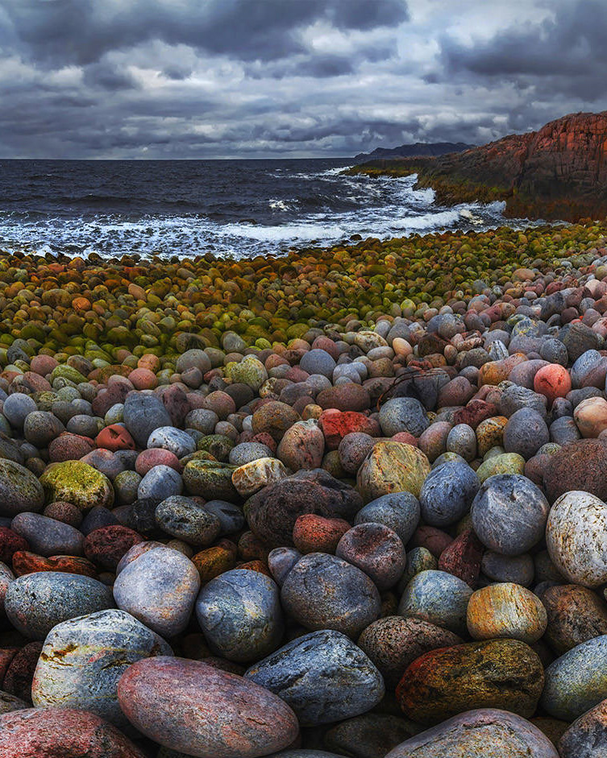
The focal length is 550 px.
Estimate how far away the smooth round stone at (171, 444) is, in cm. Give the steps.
Edges: (150, 434), (196, 449)
Real size ~ 30.5 cm
Apparent size = sqrt((196 - 150)**2 + (449 - 434)**2) = 48 px
Depth = focal length * real size / apparent size = 550 * 30.5 / 48 = 349.5 cm
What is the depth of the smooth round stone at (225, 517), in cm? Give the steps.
Edges: (216, 500), (238, 533)
Real size ~ 20.7 cm
Apparent size = sqrt((238 - 216)**2 + (533 - 500)**2) = 40 px
Depth = focal length * real size / apparent size = 550 * 20.7 / 40 = 284.6 cm
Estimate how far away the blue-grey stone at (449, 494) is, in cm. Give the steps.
Edges: (447, 461), (447, 527)
Real size ~ 31.5 cm
Apparent size = 527 - 461 = 66 px
Depth = focal length * real size / apparent size = 550 * 31.5 / 66 = 262.5 cm
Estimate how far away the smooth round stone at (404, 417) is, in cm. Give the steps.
Edges: (378, 420), (429, 420)
Real size ~ 33.0 cm
Apparent size = 429 - 378 = 51 px
Depth = focal length * real size / apparent size = 550 * 33.0 / 51 = 355.9 cm
